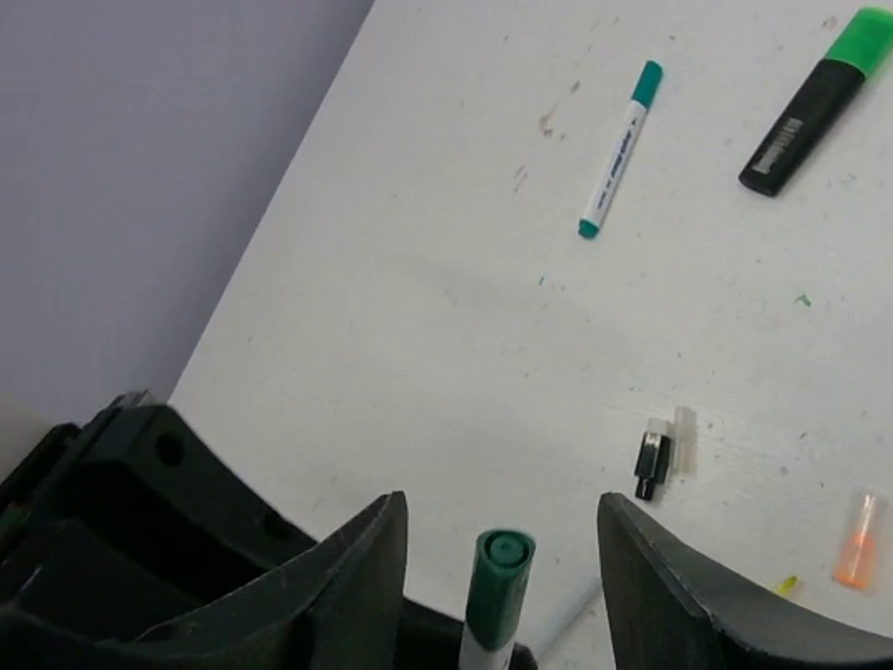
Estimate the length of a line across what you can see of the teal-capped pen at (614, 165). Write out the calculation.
Real span ≈ 12.4 cm
Edge pixels: (585, 238), (657, 62)
Span in pixels = √((657 − 585)² + (238 − 62)²) = 190 px
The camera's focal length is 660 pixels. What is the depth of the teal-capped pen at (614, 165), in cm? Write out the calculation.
Depth = focal length × real span / span in pixels = 660 × 12.4 / 190 = 43.1 cm
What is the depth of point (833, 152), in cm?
33.8
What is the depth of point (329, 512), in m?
0.458
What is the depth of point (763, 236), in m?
0.344
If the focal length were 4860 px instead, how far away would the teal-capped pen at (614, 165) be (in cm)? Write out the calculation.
Depth = focal length × real span / span in pixels = 4860 × 12.4 / 190 = 317.2 cm
